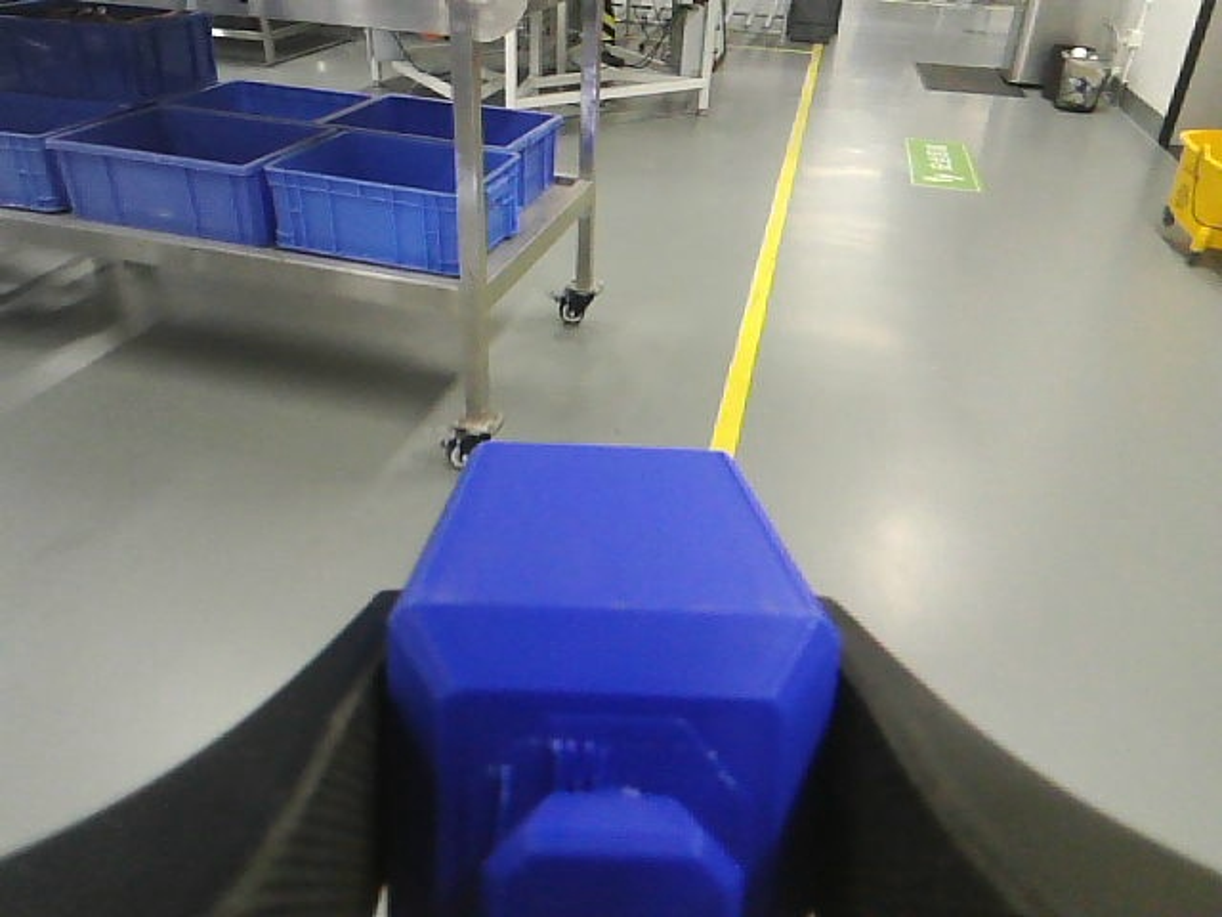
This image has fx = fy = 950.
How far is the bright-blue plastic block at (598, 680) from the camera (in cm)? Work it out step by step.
Real span ≈ 4.5 cm
Edges: (390, 680), (835, 680)
Apparent span = 835 - 390 = 445 px
Depth = focal length · real span / apparent span = 950 · 4.5 / 445 = 9.6 cm
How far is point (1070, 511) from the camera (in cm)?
189.3
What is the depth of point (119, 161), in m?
1.85
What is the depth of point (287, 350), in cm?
232.0
